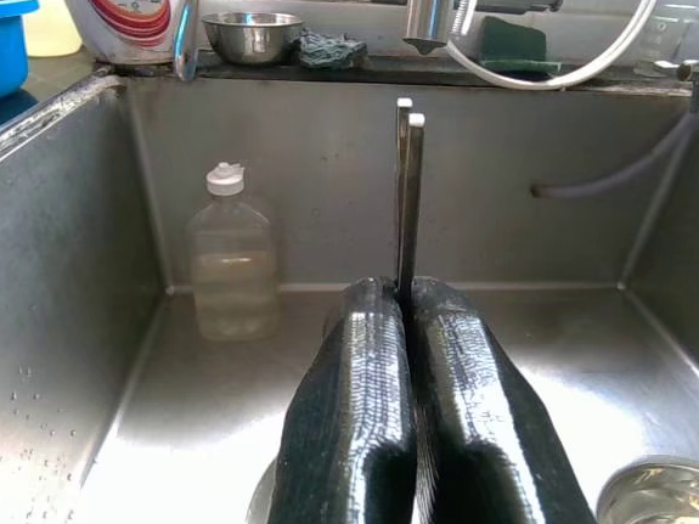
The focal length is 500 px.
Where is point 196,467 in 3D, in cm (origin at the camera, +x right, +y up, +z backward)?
(-11.3, -15.2, -35.7)

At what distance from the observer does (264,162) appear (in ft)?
1.488

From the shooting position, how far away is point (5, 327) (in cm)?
24.6

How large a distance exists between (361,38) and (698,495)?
44.9 cm

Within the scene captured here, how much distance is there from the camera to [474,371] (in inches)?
2.52

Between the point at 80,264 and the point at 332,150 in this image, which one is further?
the point at 332,150

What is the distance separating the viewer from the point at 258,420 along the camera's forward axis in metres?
0.398

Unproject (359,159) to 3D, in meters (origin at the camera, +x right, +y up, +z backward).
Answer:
(0.010, 0.097, -0.458)

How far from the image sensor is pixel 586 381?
1.468 ft

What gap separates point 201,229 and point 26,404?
18.5 centimetres

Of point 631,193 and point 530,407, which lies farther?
point 631,193

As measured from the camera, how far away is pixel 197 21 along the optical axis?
0.402 m

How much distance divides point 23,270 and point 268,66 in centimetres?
25.1

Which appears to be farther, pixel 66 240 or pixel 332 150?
pixel 332 150

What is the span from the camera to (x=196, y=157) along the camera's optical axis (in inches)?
17.49

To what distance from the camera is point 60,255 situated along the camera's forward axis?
0.975ft

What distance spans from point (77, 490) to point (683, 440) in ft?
1.532

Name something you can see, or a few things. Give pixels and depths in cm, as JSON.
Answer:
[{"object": "thin metal utensil", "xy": [409, 193], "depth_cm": 7.9}]
